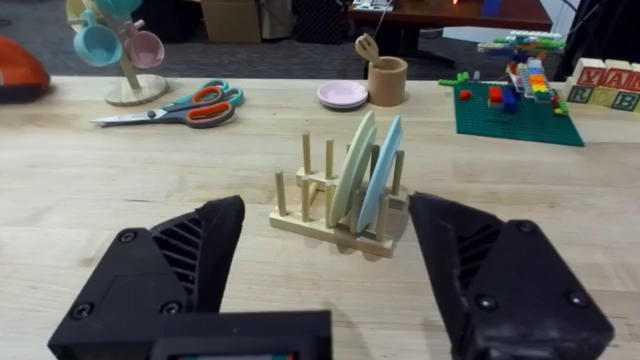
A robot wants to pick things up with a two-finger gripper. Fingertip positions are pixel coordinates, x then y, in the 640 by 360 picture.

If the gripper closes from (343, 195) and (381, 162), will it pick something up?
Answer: No

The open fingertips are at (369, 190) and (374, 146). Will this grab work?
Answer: No

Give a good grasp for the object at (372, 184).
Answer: [[334, 166], [411, 161]]

